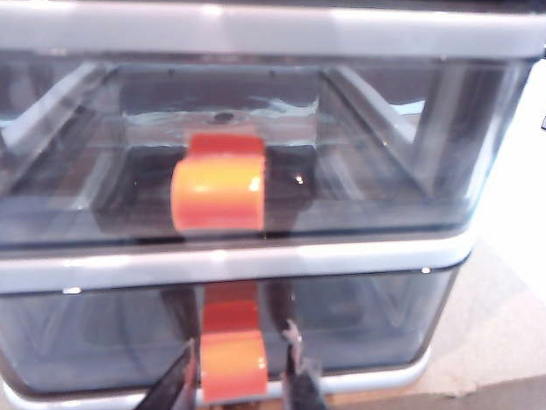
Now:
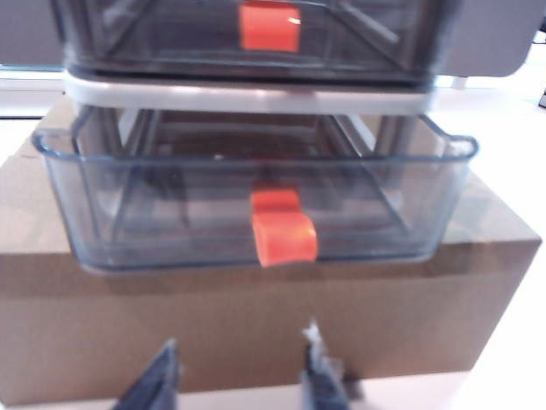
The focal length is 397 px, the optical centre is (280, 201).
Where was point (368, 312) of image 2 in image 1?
out of view
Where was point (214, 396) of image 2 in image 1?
out of view
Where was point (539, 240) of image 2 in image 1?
out of view
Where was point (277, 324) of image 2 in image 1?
out of view
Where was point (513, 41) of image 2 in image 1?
hidden
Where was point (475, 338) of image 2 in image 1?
out of view
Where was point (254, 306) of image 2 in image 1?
out of view
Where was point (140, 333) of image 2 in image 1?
out of view
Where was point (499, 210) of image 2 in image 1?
[543, 315]
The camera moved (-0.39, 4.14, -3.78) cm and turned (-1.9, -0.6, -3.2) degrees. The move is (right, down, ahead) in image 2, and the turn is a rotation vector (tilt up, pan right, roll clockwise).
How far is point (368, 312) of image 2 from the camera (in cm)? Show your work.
In image 1: out of view, so can't triangulate
Estimated depth ~ 18.6 cm
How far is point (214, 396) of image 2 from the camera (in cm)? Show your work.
In image 1: out of view, so can't triangulate
Estimated depth ~ 20.0 cm
